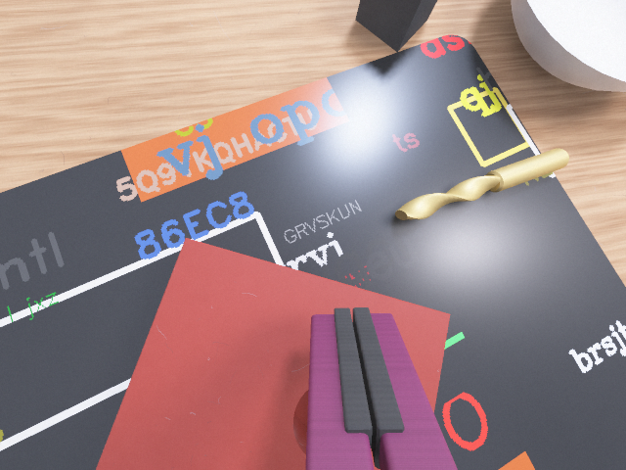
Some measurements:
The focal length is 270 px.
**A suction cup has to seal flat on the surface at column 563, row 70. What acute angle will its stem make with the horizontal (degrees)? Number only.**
38

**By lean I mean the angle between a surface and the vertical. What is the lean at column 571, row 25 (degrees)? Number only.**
90

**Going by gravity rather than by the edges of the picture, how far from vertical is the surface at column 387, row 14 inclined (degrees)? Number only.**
0

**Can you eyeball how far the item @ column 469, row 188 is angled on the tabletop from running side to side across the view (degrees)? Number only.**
21

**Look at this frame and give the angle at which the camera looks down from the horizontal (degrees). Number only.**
78

